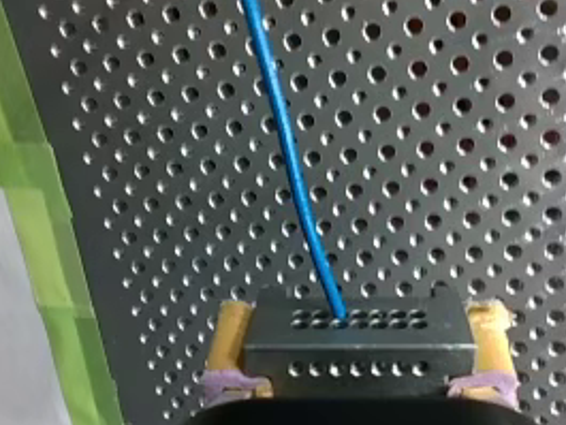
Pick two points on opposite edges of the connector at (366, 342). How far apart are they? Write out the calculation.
Actual size ~ 4.0 cm
Edges: (244, 345), (470, 340)
Apparent size = sqrt((470 - 244)**2 + (345 - 340)**2) = 226 px
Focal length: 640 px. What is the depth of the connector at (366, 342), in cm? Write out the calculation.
Depth = focal length * actual size / apparent size = 640 * 4.0 / 226 = 11.3 cm
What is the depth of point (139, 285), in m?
0.393
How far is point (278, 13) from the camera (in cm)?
31.2
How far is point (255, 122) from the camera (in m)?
0.337
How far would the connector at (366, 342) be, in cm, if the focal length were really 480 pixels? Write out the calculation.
Depth = focal length * actual size / apparent size = 480 * 4.0 / 226 = 8.5 cm
